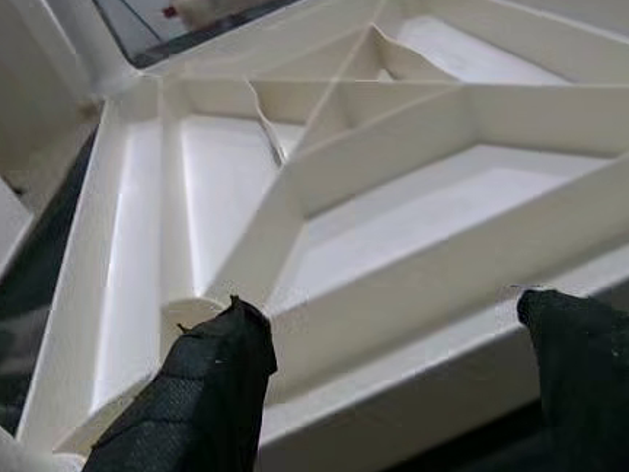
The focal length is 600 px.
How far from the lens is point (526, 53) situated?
286 mm

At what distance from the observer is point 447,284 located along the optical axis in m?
0.154

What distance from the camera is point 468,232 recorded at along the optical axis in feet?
0.490

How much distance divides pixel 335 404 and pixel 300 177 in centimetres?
11.9

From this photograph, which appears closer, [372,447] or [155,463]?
[155,463]

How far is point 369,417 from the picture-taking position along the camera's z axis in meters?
0.136

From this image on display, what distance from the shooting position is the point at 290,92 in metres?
0.318

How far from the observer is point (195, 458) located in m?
0.065

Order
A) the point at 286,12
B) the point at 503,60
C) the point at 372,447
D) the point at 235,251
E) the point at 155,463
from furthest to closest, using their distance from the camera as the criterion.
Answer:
the point at 286,12
the point at 503,60
the point at 235,251
the point at 372,447
the point at 155,463

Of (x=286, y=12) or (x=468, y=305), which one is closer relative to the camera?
(x=468, y=305)

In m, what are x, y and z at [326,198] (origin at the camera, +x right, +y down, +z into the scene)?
(0.005, -0.015, 0.241)

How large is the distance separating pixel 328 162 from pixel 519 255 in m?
0.101

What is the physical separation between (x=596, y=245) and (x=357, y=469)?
0.285 feet

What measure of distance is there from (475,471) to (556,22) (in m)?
0.205

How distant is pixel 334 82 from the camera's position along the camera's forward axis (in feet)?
0.918

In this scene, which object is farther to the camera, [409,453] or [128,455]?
[409,453]

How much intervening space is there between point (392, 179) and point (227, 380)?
0.172 metres

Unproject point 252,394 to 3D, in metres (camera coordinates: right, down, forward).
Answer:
(-0.010, 0.025, 0.092)

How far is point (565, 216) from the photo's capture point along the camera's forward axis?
0.495 feet

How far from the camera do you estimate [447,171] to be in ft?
0.762

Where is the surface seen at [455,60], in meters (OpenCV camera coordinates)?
(0.076, -0.095, 0.318)

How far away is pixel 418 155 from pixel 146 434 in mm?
192

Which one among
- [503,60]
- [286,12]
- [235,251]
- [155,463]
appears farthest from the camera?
[286,12]
